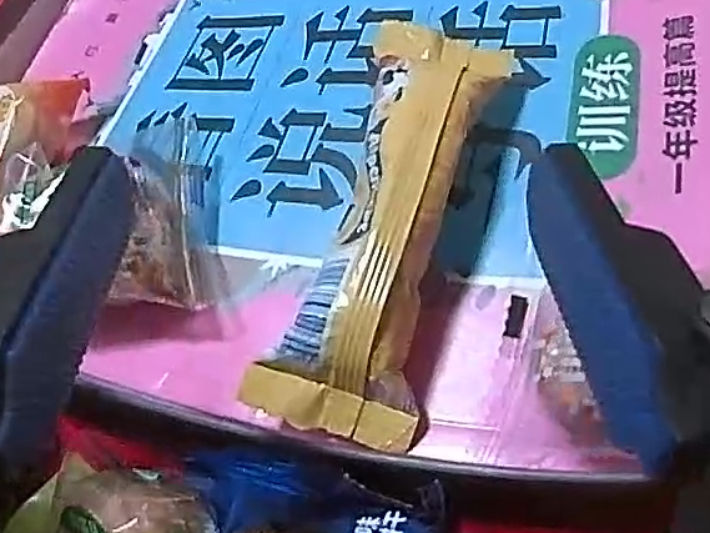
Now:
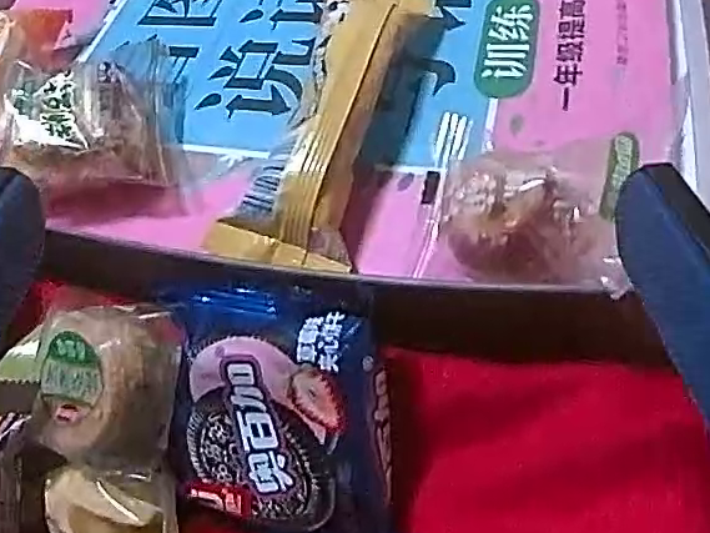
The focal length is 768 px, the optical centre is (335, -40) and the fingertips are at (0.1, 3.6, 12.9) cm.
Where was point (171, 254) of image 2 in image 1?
[195, 418]
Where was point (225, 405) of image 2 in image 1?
out of view
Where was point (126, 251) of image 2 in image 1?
[146, 406]
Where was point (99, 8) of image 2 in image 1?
[122, 68]
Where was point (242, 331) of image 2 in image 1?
[282, 523]
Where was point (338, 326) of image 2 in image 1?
[398, 532]
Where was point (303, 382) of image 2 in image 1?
out of view
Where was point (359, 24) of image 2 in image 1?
[422, 98]
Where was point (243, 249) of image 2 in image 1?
[286, 400]
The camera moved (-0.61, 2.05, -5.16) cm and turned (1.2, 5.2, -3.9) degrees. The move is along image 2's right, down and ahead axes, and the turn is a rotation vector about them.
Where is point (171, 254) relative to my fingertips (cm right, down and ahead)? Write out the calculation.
In image 1: (195, 418)
Lens distortion: too large to triangulate
Depth by eye ~ 18.1 cm
Right of the camera ~ -4.1 cm
Down from the camera ~ 7.4 cm
Offset = (right, down, depth) - fingertips = (-4.1, 7.4, 18.1) - (0.1, 3.6, 12.9) = (-4.2, 3.8, 5.2) cm
Between the fingers? no
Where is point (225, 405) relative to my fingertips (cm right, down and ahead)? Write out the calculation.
In image 1: out of view, so can't triangulate
Depth by eye ~ 15.6 cm
Right of the camera ~ -2.6 cm
Down from the camera ~ 10.4 cm
Offset = (right, down, depth) - fingertips = (-2.6, 10.4, 15.6) - (0.1, 3.6, 12.9) = (-2.7, 6.8, 2.7) cm
Between the fingers? no
